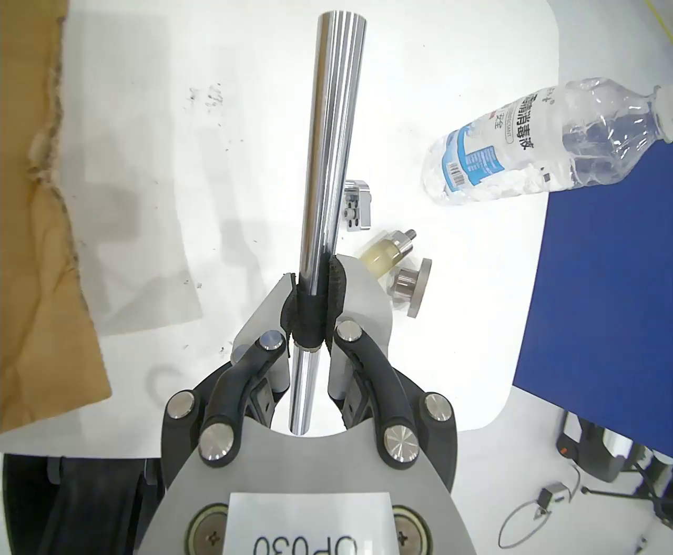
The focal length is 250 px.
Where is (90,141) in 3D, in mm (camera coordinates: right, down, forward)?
(-154, -92, 167)

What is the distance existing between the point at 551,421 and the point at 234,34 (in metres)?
2.328

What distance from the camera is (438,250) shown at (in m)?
0.269

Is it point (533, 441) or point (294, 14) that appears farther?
point (533, 441)

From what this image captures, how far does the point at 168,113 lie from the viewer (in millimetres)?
179

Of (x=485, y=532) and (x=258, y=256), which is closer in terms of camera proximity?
(x=258, y=256)

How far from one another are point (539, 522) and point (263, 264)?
9.089 feet

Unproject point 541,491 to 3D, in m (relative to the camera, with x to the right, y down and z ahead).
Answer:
(1.546, 1.458, 1.515)

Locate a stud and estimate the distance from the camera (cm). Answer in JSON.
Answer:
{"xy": [407, 285], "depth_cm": 22.9}

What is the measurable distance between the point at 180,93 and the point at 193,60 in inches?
1.10

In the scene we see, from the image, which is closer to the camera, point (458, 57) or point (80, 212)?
point (80, 212)

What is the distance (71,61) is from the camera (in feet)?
0.515

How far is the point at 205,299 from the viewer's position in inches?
7.95

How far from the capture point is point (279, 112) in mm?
203

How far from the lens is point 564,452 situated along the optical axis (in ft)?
4.940

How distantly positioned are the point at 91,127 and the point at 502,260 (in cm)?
42.0

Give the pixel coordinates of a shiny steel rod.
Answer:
[327,158]

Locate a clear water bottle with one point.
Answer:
(536, 152)

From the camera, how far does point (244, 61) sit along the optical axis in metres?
0.190

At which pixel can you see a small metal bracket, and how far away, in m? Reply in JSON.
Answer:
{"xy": [355, 206], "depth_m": 0.219}

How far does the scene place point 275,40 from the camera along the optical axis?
19.5 cm
